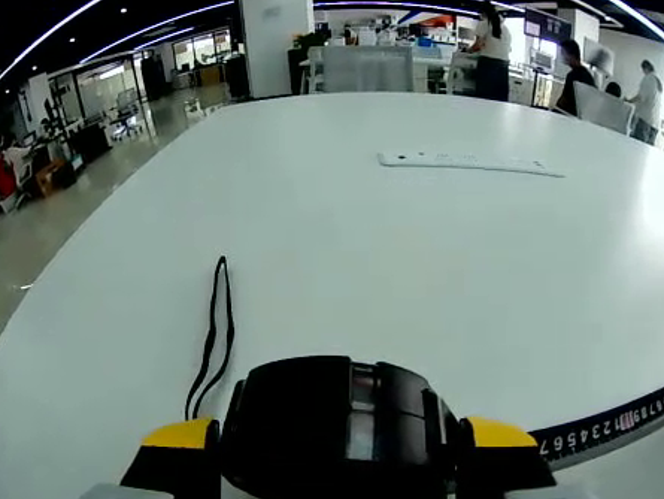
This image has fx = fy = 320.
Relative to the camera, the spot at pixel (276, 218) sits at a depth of 31.2cm.
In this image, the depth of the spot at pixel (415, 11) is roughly 454.1cm.
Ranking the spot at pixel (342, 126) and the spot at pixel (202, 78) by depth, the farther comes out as the spot at pixel (202, 78).
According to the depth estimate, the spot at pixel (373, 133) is 51.8cm from the camera.
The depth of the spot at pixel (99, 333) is 20.4cm.
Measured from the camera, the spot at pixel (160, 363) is 18.2cm away.
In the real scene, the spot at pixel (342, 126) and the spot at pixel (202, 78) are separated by 607.1cm, point to point.
